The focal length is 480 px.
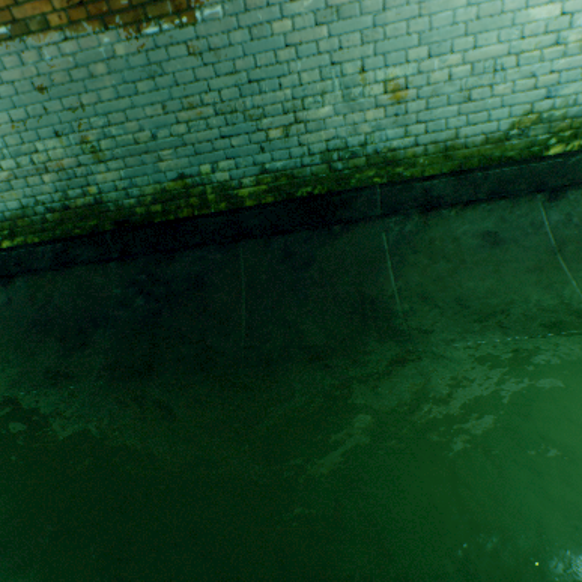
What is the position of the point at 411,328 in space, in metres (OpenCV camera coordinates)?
(0.88, 0.30, 3.71)

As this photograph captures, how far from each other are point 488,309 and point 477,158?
1336mm

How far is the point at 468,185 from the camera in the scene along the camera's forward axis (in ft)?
14.1

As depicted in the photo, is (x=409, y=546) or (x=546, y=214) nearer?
(x=409, y=546)

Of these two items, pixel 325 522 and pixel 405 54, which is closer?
pixel 325 522

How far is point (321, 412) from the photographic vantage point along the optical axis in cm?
335

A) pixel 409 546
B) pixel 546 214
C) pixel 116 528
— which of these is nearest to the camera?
pixel 409 546

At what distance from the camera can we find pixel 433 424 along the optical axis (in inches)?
125

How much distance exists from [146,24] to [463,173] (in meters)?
2.75

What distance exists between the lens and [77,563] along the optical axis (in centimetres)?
267

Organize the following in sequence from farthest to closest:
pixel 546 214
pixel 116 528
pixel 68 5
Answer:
pixel 546 214 → pixel 68 5 → pixel 116 528

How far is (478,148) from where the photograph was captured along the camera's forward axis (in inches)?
166

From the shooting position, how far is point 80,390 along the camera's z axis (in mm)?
3724

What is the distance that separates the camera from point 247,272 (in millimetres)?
4296

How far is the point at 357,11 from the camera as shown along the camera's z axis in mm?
3568

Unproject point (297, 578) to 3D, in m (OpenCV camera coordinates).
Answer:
(0.03, 1.55, 2.49)

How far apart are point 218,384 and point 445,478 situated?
1.74 m

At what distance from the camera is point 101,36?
355 cm

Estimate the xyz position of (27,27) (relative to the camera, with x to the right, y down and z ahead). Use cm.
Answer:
(-193, -191, 347)

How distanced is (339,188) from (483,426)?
2.29m

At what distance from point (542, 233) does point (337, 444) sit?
244 centimetres

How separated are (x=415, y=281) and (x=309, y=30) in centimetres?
204

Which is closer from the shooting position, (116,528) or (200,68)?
(116,528)
